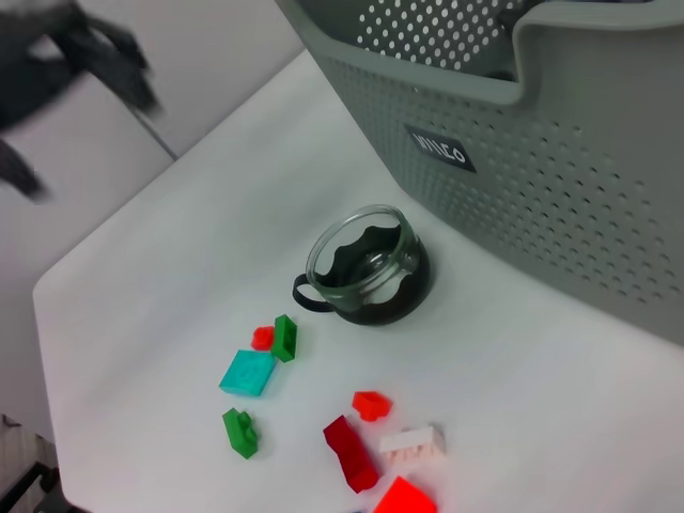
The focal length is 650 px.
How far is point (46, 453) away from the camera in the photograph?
190.2cm

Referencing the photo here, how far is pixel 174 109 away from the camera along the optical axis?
2.593ft

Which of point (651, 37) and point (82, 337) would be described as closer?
point (651, 37)

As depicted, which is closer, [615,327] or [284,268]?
[615,327]

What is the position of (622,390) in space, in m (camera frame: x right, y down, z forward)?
(0.128, 0.061, 0.307)

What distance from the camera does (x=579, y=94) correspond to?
0.695ft

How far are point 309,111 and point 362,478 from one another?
0.455 metres

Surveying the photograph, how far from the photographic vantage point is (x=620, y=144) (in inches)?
8.57

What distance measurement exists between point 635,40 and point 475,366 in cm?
22.0

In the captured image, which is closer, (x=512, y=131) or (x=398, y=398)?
(x=512, y=131)

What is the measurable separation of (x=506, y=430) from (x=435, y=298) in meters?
0.107

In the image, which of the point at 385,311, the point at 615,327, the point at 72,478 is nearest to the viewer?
the point at 615,327

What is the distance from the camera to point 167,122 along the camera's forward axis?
0.792m

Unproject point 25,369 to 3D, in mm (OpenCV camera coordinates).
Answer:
(-405, 136, 817)

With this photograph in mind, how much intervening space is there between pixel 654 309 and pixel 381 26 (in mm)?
288

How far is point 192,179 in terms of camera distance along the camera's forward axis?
2.449 ft

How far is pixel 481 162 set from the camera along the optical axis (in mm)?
308

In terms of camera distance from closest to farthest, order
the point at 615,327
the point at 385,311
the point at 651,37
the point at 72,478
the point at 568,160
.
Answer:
1. the point at 651,37
2. the point at 568,160
3. the point at 615,327
4. the point at 385,311
5. the point at 72,478

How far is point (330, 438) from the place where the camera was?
1.203 ft

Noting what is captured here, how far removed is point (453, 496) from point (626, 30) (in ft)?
0.753

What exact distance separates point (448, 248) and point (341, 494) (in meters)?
0.173

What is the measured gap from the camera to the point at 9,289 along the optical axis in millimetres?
781

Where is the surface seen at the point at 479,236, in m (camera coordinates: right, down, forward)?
(0.079, -0.014, 0.393)
